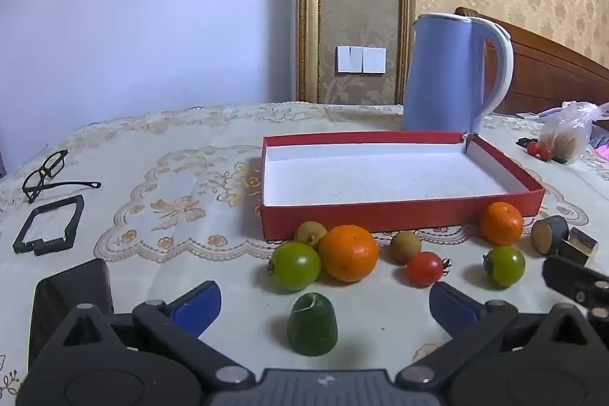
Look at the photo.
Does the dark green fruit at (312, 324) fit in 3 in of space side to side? Yes
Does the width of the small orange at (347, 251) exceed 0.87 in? Yes
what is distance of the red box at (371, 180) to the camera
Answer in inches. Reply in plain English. About 14.8 in.
